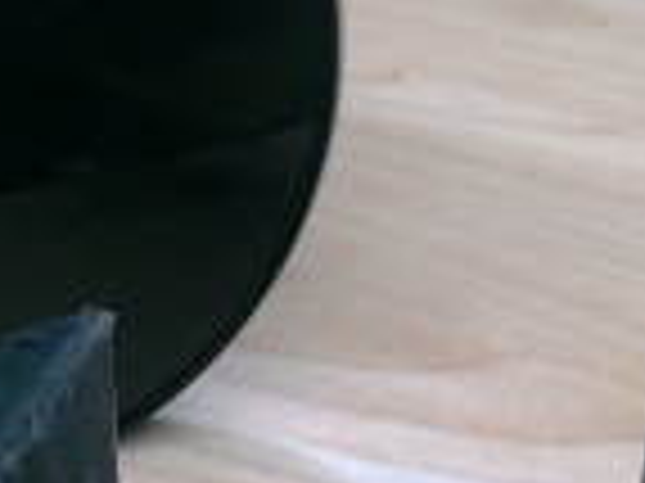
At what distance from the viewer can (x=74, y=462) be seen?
86 millimetres

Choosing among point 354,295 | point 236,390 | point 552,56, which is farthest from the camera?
point 552,56

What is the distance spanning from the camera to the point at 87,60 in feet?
0.513

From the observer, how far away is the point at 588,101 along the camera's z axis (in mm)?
288

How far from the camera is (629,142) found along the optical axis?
0.273 metres

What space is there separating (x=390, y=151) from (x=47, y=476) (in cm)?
19.9

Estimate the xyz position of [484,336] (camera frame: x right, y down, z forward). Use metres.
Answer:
(0.035, 0.021, 0.213)

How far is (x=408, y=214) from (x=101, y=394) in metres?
0.158

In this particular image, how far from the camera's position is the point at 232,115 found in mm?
163

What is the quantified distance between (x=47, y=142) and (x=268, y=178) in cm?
3.7

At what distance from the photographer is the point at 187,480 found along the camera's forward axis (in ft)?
0.595

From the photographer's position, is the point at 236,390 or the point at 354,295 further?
the point at 354,295

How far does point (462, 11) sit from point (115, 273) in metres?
0.196

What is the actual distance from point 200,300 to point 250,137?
0.105 ft

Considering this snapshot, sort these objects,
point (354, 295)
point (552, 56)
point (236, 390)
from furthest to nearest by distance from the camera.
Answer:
point (552, 56) → point (354, 295) → point (236, 390)

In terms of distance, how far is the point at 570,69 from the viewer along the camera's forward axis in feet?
0.995

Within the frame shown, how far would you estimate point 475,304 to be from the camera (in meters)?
0.221

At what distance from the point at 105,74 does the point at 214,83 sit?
0.056ft

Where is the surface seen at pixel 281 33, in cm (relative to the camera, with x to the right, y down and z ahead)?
(-0.6, -3.2, 15.7)

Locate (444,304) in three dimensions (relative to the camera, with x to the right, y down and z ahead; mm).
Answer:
(27, 14, 221)

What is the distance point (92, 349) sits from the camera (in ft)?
0.311
